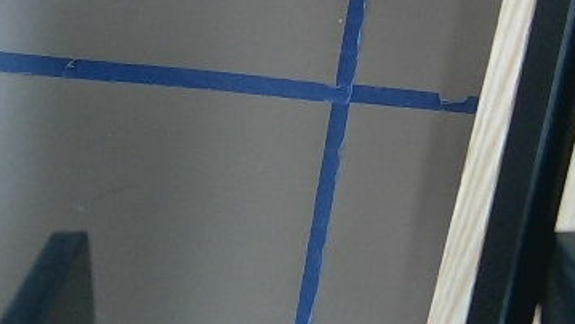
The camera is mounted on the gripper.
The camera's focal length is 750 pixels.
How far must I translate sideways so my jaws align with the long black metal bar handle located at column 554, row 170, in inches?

1.6 inches to the right

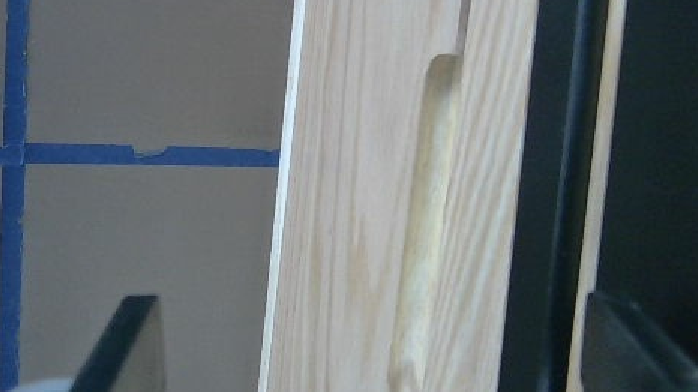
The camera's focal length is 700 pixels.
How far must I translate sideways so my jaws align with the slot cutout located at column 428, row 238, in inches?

0.9 inches to the right

